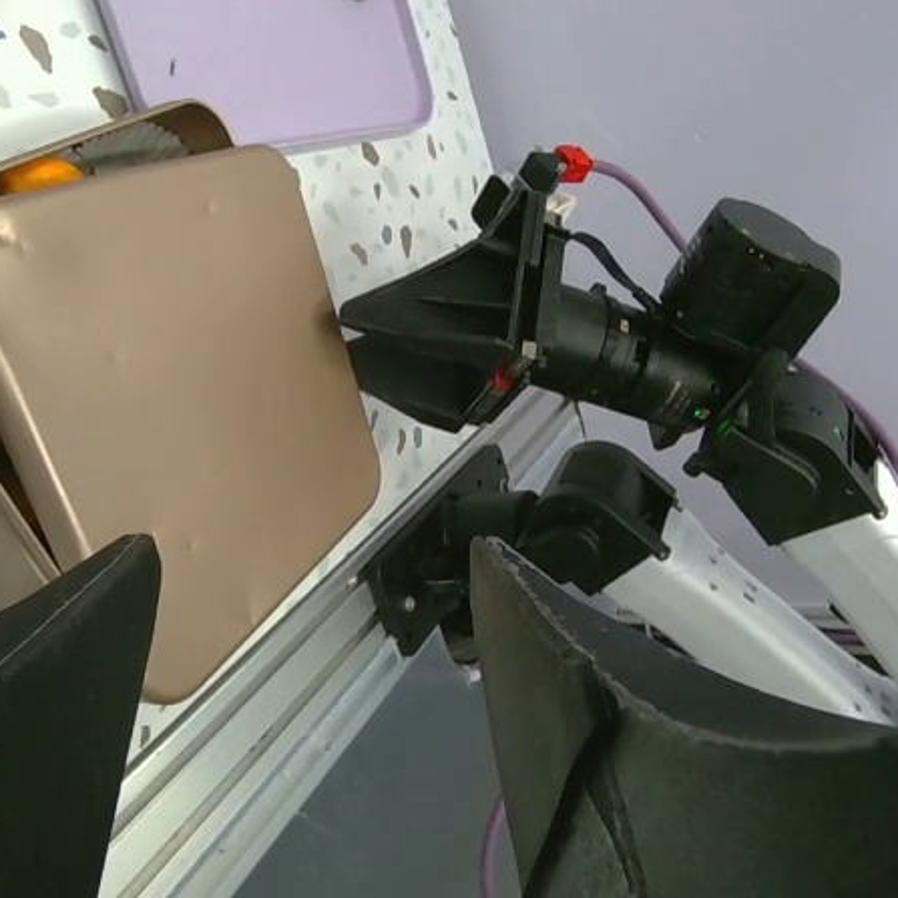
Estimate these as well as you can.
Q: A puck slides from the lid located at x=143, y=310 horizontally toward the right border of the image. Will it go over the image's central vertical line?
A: yes
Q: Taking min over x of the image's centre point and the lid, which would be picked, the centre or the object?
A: the object
